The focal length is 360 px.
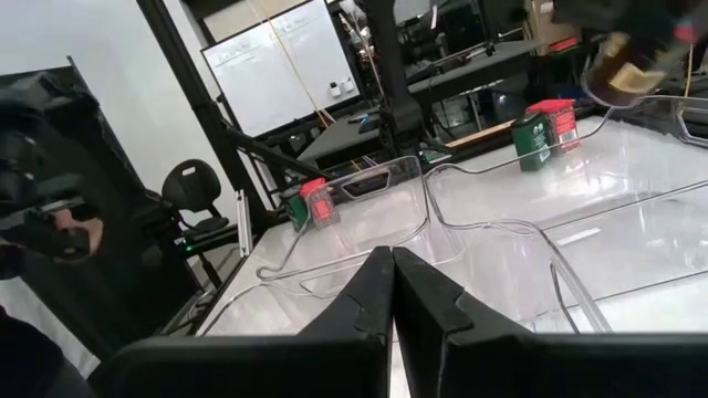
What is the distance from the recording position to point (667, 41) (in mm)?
239

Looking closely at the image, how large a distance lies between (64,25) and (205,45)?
42.67 inches

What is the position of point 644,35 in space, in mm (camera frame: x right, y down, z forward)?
(198, -114, 244)

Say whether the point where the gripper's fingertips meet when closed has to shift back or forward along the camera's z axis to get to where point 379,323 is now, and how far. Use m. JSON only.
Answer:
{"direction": "back", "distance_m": 0.048}

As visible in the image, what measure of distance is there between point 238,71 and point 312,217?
3.750ft

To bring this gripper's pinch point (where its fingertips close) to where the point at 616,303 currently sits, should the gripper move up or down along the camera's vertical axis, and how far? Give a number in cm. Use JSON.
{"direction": "down", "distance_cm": 6.4}

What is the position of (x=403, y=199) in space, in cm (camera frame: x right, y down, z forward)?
(8.1, -0.1, 64.8)

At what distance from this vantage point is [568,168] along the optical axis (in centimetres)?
52.0

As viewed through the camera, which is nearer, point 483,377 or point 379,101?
point 483,377

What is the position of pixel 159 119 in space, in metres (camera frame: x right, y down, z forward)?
(-1.272, -0.513, 2.269)

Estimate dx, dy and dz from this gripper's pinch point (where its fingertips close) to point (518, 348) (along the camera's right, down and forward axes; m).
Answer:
(0.006, -0.003, -0.072)

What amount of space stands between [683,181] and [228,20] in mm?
1672

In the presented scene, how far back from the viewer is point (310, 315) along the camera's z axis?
1.374 feet

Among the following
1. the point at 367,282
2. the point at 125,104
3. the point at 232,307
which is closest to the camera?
the point at 367,282

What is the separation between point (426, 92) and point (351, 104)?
0.588m

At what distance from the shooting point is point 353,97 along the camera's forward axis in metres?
1.563

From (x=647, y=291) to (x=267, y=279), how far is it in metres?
0.444

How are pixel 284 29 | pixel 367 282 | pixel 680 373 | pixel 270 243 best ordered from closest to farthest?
pixel 680 373 → pixel 367 282 → pixel 270 243 → pixel 284 29

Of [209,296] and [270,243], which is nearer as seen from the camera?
[209,296]

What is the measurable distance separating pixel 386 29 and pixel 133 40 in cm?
219.7

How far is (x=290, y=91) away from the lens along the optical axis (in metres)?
1.577

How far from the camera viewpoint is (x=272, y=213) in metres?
0.783

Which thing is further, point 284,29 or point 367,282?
point 284,29

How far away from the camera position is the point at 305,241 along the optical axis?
2.085 feet

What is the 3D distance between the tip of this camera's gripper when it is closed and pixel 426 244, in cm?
36.9

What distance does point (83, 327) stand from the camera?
0.749 meters

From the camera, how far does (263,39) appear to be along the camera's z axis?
4.989ft
